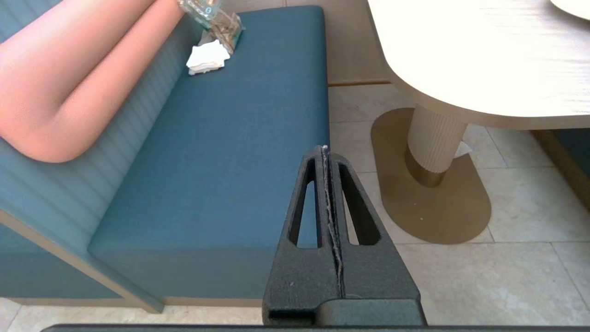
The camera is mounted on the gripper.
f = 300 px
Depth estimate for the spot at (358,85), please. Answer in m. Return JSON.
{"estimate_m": 1.710}
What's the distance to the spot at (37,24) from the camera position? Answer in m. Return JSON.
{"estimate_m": 0.543}
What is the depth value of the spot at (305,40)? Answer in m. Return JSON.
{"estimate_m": 1.118}
